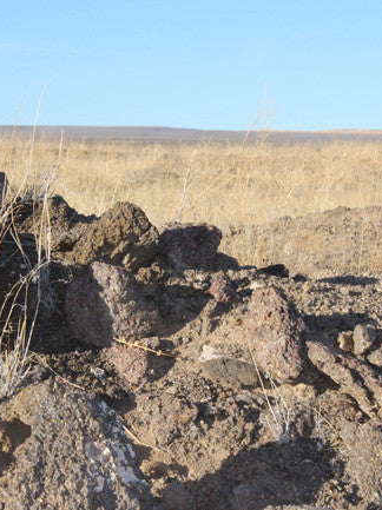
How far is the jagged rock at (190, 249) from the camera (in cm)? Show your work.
Opposite edges: (159, 238), (222, 238)
Actual size ≈ 33.8 cm
Size in the image = 222 - 159 = 63 px
Focal length ≈ 660 px
Distance = focal length * actual size / size in the image = 660 * 33.8 / 63 = 354.1 cm
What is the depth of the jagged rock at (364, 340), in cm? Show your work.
Opposite edges: (360, 324), (360, 356)
Actual size ≈ 13.5 cm
Size in the image = 356 - 324 = 32 px
Distance = focal length * actual size / size in the image = 660 * 13.5 / 32 = 278.4 cm
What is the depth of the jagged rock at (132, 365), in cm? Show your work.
Opposite edges: (104, 361), (172, 361)
Actual size ≈ 28.7 cm
Size in the image = 172 - 104 = 68 px
Distance = focal length * actual size / size in the image = 660 * 28.7 / 68 = 278.6 cm
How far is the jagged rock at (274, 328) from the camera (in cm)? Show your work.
Opposite edges: (274, 286), (274, 378)
Actual size ≈ 38.1 cm
Size in the image = 378 - 286 = 92 px
Distance = focal length * actual size / size in the image = 660 * 38.1 / 92 = 273.3 cm
